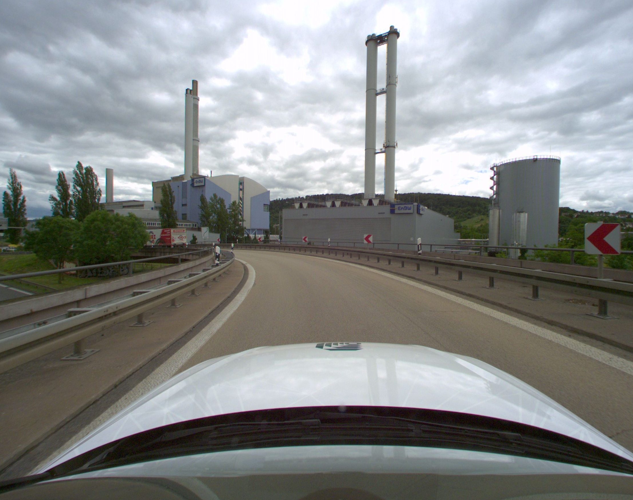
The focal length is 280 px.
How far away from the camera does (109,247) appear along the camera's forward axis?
34196 millimetres

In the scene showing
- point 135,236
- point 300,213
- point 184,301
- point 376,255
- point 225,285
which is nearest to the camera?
point 184,301

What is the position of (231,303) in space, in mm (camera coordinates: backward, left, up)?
(-7022, 2052, -1288)

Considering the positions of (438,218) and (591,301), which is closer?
(591,301)

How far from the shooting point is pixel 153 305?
5.01m

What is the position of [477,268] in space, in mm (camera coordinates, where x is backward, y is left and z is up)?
(-7004, -4217, -468)

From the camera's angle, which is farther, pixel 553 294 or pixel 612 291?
pixel 553 294

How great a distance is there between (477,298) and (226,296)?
6327 millimetres

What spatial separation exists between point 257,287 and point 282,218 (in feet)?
224

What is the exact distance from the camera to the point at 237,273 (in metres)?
13.3

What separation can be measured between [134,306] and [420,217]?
202 feet

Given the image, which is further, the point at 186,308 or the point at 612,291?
the point at 186,308

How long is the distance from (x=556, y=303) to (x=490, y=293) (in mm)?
1289

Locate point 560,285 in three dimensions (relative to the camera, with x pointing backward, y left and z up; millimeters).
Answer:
(-4641, -4310, -620)

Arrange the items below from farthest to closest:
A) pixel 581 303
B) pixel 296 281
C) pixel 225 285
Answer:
pixel 296 281, pixel 225 285, pixel 581 303

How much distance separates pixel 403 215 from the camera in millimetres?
57980

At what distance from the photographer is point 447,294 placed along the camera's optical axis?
6.72 metres

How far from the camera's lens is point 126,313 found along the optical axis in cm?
426

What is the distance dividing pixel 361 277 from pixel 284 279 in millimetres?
2968

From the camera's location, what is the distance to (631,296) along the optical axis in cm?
361

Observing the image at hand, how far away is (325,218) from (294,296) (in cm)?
6207

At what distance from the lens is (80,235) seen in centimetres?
3526

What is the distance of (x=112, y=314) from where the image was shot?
3997 millimetres
